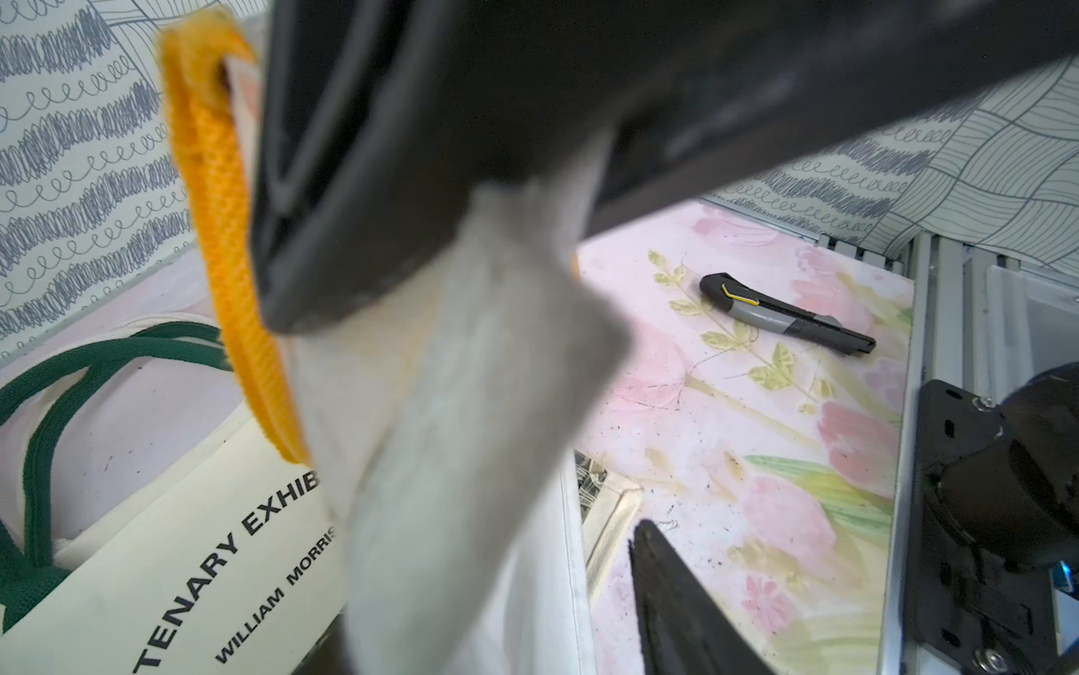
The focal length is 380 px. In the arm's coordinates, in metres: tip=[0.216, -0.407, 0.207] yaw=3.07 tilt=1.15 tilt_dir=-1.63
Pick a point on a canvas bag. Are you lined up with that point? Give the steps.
Canvas bag: at (196, 594)
Where the gripper would land, going straight down: (541, 611)
Error right in the image: about -0.215 m
Error up in the image: about 0.007 m
Image right, in the arm's axes = (cos(yaw), sin(yaw)) = (cos(3.07), sin(3.07)) = (-0.997, 0.072)
Image up, in the arm's axes = (-sin(yaw), cos(yaw)) = (-0.072, -0.997)
Move = error right * image right + error up * image up = -0.215 * (-0.997, 0.072) + 0.007 * (-0.072, -0.997) = (0.214, -0.022) m
New position = tip + move = (0.216, -0.407) + (0.214, -0.022) = (0.430, -0.429) m
Length of the move = sqrt(0.214^2 + (-0.022)^2) = 0.215 m
Lined up (within 0.02 m)? 0.215 >= 0.02, so no
